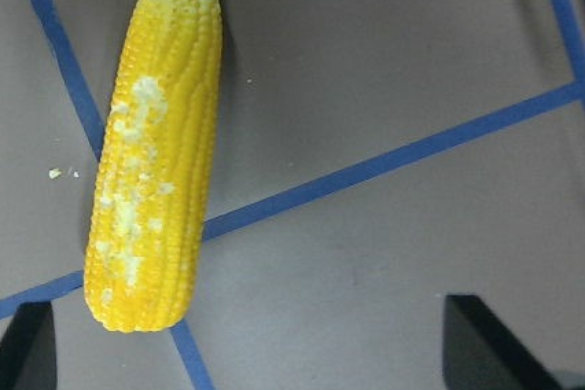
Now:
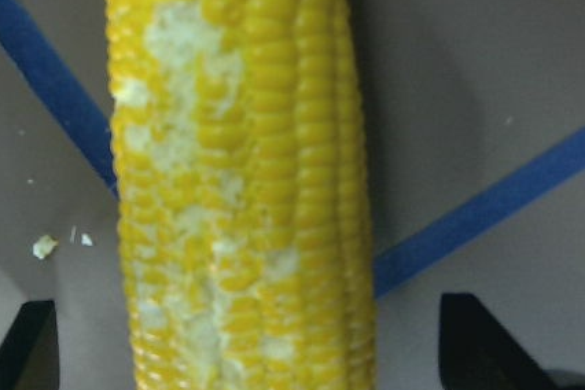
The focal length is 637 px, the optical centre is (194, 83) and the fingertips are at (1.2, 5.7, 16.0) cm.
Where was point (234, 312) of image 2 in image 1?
[141, 205]
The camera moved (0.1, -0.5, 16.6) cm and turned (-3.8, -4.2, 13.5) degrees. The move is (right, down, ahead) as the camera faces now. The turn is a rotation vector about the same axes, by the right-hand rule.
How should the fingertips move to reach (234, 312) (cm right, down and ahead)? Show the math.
Same point in image 1: (141, 205)
Lens distortion: small
With the camera's turn undone = (141, 205) rotated by (3.8, 4.2, -13.5) degrees = (212, 165)
Shift in y = 165 - 312 = -147 px
Pixels from centre = 165 - 83 = 82 px
Depth = (focal length * move down - pixels from centre * move ahead) / shift = (637 * (-0.5) - 82 * 16.6) / (-147) = (-318.5 - 1361.2) / (-147) = -1679.7 / (-147) = 11.4 cm
Right of the camera = (x - centre x) * depth / focal length = (234 - 194) * 11.4 / 637 = 0.7 cm
Down from the camera = (y - centre y) * depth / focal length = (312 - 83) * 11.4 / 637 = 4.1 cm
From the fingertips = (right, down, depth) - fingertips = (0.7, 4.1, 11.4) - (1.2, 5.7, 16.0) = (-0.5, -1.6, -4.6) cm
Between the fingers? no
